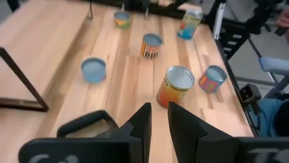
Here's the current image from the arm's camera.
### To center the gripper on the orange can at pixel [175, 86], go left or right?
A: right B: left
A: right

### How far ahead along the tool axis is the orange can at pixel [175, 86] from the TCP?
A: 11.3 centimetres B: 20.1 centimetres C: 6.4 centimetres
B: 20.1 centimetres

